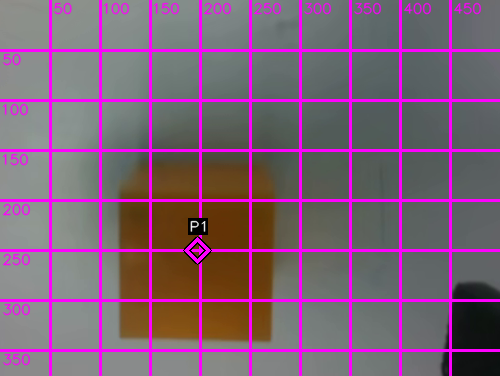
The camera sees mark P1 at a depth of 158 millimeters.
